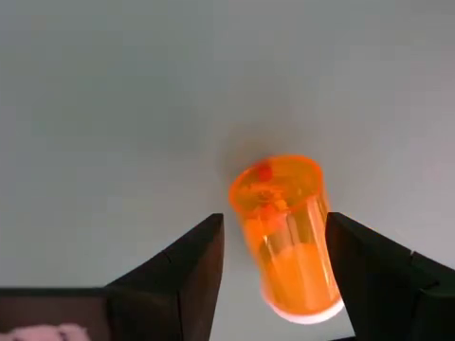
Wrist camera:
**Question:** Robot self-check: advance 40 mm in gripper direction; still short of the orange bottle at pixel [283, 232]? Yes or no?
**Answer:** No.

